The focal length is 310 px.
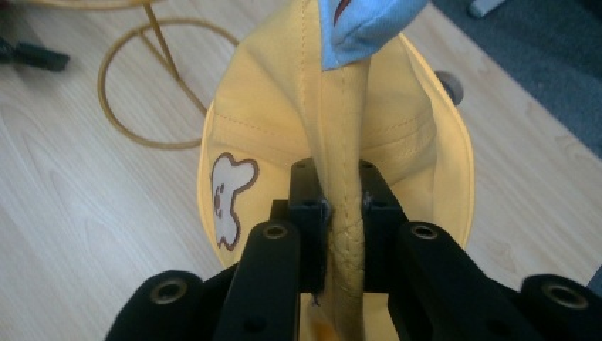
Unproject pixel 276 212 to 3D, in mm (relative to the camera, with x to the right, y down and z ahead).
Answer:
(-7, 12, 88)

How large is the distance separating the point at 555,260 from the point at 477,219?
0.09 meters

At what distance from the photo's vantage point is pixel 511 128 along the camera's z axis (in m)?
0.37

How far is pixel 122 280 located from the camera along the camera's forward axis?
27.3 centimetres

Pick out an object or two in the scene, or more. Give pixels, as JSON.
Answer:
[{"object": "yellow hat", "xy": [284, 121]}]

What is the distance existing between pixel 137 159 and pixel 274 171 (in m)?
0.23

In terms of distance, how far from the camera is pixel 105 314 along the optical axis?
26.4cm

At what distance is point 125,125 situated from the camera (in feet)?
1.02

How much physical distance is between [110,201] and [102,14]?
21.6cm

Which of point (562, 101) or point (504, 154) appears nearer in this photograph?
point (504, 154)

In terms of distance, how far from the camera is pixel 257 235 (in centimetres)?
7.2

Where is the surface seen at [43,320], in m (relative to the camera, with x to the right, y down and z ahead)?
(-0.215, 0.125, 0.257)

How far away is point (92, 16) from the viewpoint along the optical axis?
0.34m

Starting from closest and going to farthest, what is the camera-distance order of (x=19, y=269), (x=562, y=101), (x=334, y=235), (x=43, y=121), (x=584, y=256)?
1. (x=334, y=235)
2. (x=19, y=269)
3. (x=43, y=121)
4. (x=584, y=256)
5. (x=562, y=101)

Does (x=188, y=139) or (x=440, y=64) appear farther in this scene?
(x=440, y=64)

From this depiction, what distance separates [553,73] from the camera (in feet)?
3.94

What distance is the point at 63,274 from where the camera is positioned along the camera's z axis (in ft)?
0.88

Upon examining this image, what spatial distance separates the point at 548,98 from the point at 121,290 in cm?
147.5
